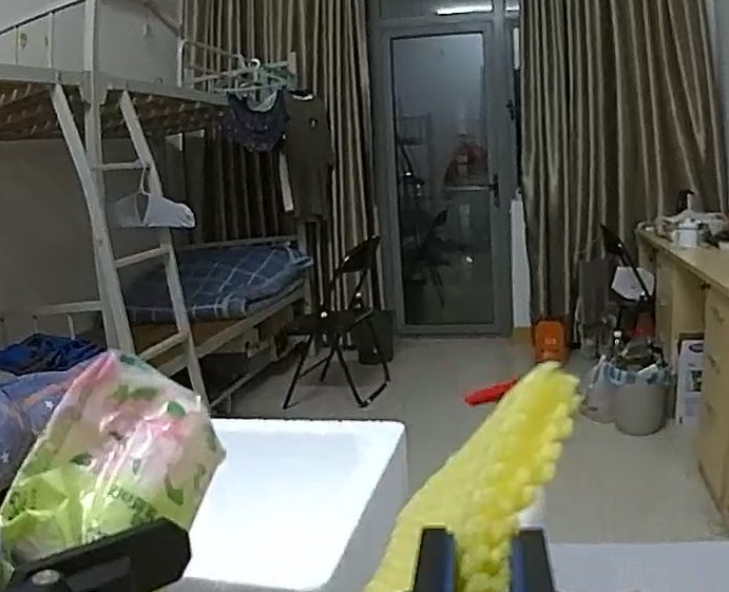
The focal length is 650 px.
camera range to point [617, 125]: 3.47 m
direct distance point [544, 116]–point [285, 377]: 2.08 m
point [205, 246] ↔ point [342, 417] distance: 1.58 m
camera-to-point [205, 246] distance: 3.91 m
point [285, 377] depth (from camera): 3.54 m
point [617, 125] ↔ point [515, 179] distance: 0.72 m
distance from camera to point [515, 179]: 3.87 m
